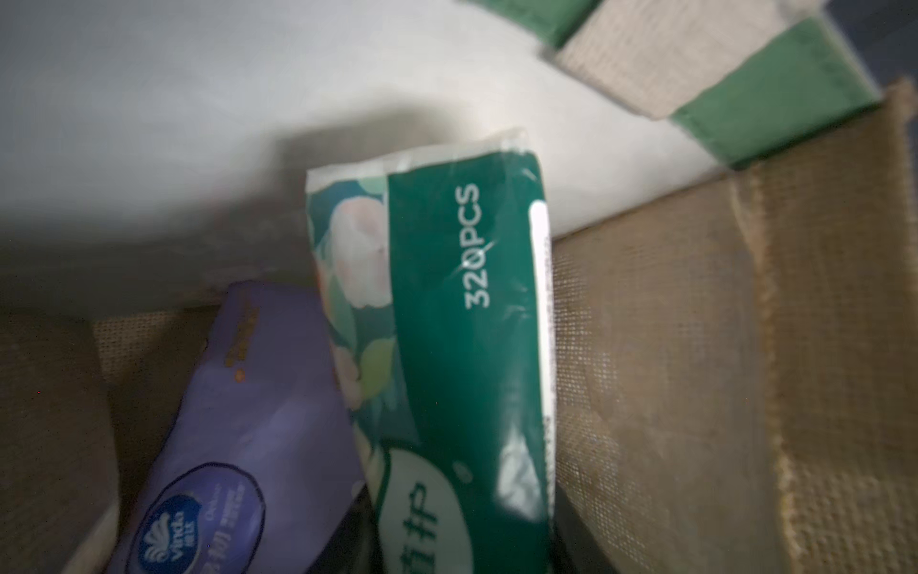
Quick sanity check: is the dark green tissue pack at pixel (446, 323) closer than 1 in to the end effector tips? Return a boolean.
false
